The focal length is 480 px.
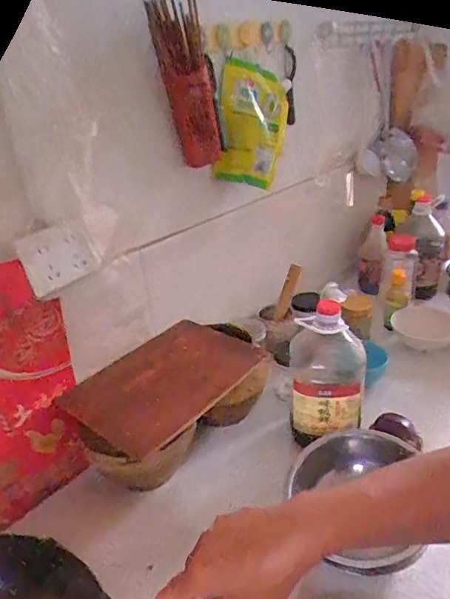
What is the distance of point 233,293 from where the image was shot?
1263 millimetres

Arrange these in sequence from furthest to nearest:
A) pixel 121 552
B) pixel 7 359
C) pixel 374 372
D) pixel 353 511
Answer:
pixel 374 372 → pixel 121 552 → pixel 7 359 → pixel 353 511

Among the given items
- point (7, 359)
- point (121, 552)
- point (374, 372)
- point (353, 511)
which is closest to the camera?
point (353, 511)

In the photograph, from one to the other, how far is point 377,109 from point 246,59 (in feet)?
1.947

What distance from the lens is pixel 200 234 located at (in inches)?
44.43

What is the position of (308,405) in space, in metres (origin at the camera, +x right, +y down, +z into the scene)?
(0.137, 0.174, 0.788)

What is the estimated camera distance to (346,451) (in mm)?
746

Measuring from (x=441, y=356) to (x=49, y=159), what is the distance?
963 millimetres

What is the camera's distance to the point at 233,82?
0.897 metres

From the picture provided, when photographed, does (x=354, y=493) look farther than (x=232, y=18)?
No

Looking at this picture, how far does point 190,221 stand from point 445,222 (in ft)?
2.715

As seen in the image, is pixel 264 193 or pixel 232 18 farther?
pixel 264 193

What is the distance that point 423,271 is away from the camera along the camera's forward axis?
1.194 metres

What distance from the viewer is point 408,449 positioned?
2.259ft

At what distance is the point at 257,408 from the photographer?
0.959 m

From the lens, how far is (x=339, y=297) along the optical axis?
1085 millimetres

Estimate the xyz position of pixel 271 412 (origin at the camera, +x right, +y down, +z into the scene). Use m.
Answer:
(0.094, 0.226, 0.962)

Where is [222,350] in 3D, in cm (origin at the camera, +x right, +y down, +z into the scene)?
(-0.5, 9.4, 88.9)

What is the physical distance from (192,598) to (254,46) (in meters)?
0.902

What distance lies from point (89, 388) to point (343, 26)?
94.0cm

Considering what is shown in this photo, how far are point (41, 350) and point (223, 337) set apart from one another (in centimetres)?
32.3

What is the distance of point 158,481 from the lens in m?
0.842

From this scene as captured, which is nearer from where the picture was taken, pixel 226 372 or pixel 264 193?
pixel 226 372
